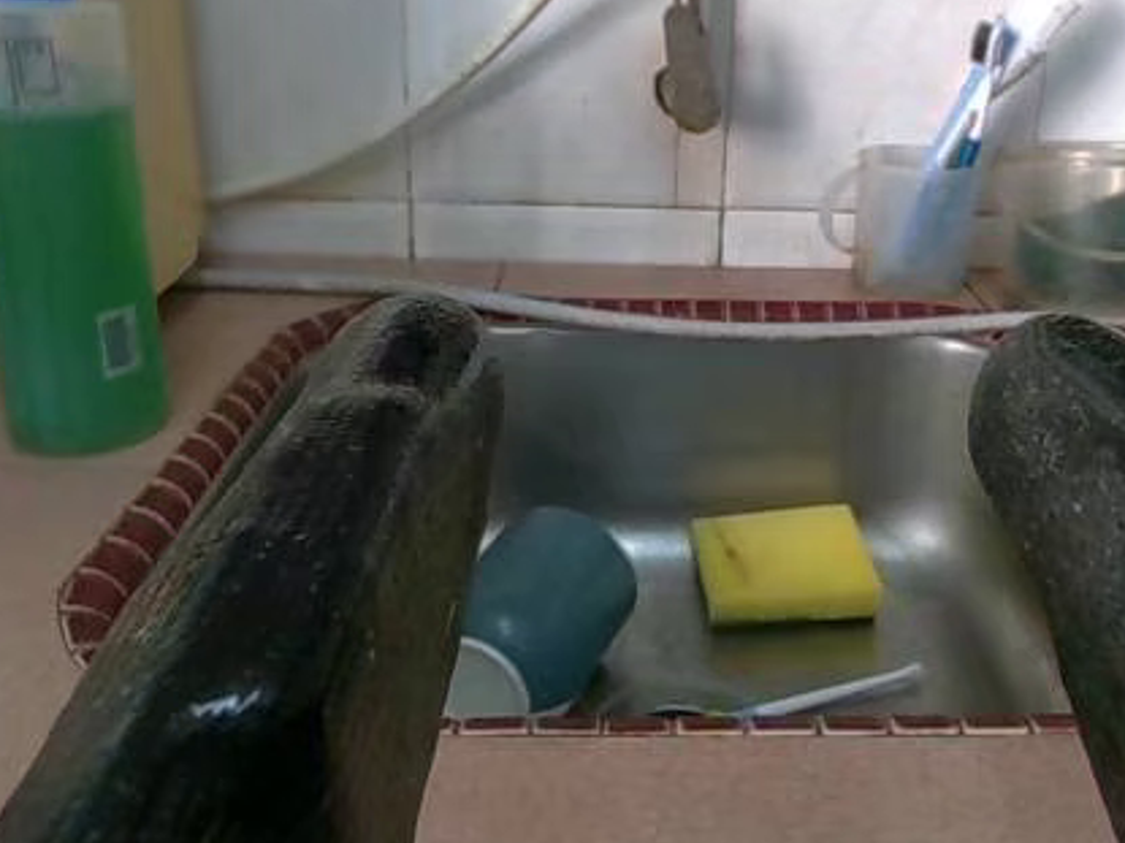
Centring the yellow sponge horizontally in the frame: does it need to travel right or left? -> left
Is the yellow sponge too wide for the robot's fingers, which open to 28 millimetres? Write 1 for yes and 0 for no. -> 1
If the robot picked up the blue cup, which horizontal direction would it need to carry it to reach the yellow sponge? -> right
